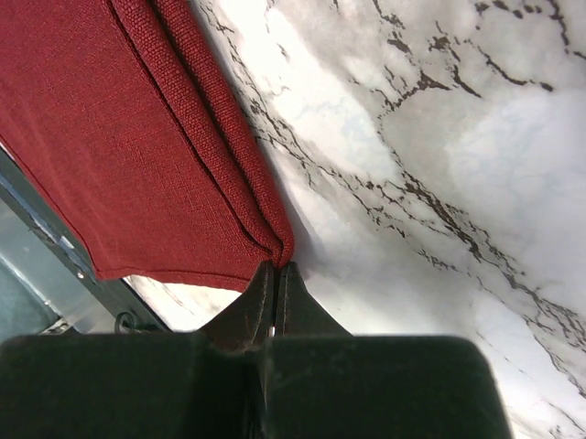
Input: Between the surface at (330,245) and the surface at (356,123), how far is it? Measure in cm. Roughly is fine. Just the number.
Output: 5
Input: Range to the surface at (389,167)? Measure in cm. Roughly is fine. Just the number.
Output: 10
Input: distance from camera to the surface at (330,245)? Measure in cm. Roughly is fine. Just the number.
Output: 14
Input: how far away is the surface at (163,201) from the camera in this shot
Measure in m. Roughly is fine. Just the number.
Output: 0.17
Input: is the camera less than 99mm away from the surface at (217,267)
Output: No
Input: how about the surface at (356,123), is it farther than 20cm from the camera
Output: No
